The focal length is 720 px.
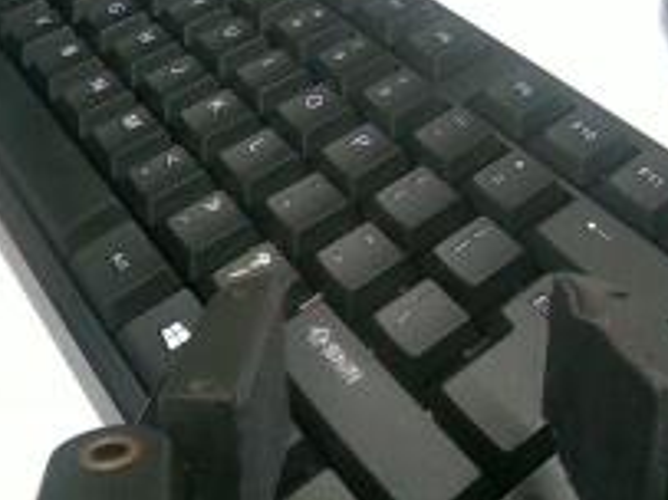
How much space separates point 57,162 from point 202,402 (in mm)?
118

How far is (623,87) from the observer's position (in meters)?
0.205

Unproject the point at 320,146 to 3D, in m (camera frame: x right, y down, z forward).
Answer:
(-0.003, -0.024, 0.169)

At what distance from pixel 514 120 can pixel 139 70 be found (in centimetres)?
9.7

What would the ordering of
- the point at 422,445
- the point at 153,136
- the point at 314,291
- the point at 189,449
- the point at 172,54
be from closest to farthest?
1. the point at 189,449
2. the point at 422,445
3. the point at 314,291
4. the point at 153,136
5. the point at 172,54

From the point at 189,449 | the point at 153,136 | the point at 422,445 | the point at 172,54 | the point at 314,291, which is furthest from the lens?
the point at 172,54

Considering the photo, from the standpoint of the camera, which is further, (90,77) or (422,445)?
(90,77)

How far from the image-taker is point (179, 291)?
14.6 cm

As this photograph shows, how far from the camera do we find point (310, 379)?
12.7 cm

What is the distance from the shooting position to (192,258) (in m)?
0.148

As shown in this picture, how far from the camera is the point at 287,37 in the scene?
19.3 cm

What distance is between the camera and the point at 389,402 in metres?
0.123

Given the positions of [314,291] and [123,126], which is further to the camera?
[123,126]

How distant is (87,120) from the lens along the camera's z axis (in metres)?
0.179

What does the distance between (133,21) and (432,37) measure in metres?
0.083

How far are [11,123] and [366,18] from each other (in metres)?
0.096

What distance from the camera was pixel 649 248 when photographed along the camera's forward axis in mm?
139

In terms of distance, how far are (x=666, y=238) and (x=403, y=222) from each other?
0.175 feet

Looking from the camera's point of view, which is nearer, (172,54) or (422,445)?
(422,445)

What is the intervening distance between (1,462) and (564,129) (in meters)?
0.139

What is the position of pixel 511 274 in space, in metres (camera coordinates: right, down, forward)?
(0.035, 0.005, 0.139)

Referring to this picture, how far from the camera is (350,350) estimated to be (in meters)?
0.131

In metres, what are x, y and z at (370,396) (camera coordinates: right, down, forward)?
(0.006, 0.026, 0.125)
